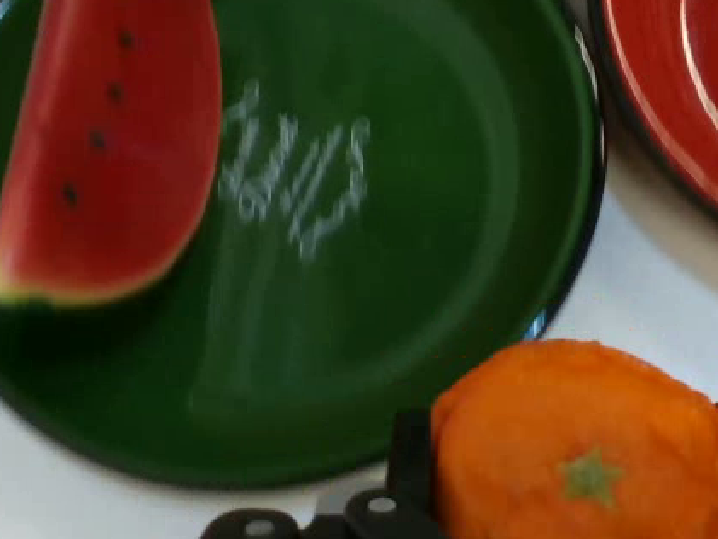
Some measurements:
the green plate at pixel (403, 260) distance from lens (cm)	33.8
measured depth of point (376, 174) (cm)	34.9
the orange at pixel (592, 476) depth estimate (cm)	14.6
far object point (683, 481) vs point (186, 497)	point (186, 497)
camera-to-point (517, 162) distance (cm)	33.7
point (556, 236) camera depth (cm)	30.8
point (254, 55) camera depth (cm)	37.1
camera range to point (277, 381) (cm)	33.2
